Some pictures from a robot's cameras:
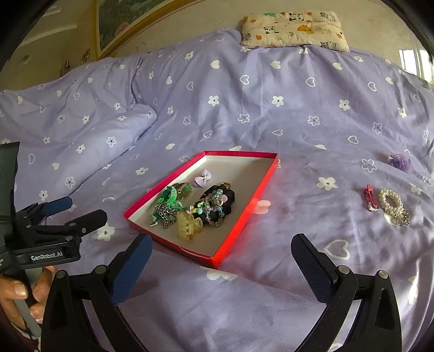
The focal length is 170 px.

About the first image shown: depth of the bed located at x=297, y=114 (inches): 19.1
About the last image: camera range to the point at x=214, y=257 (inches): 6.7
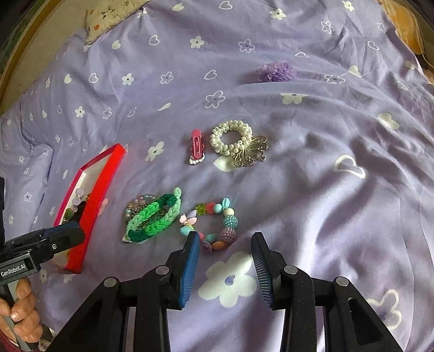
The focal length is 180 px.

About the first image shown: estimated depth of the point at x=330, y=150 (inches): 13.8
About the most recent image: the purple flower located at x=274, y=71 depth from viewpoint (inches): 11.0
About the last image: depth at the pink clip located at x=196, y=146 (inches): 9.7
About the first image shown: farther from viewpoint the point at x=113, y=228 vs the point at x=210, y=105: point at x=210, y=105
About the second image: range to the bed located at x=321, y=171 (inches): 6.0
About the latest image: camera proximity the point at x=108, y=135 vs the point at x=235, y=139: point at x=235, y=139
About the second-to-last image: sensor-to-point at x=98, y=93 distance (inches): 24.3
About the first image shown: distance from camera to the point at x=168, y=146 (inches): 22.7
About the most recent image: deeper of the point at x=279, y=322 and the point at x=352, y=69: point at x=352, y=69
